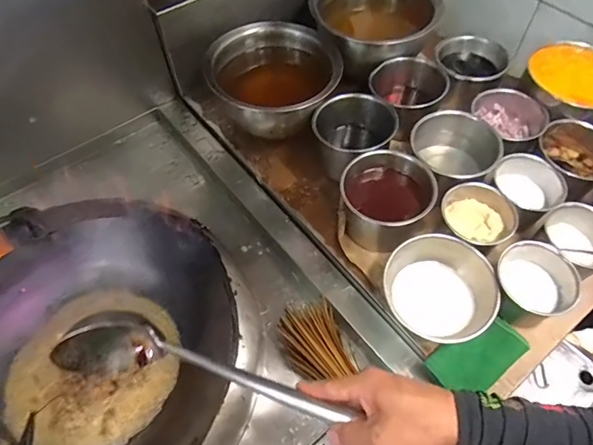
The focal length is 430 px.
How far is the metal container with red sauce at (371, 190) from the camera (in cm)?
74.7
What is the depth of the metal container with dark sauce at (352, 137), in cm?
82.1
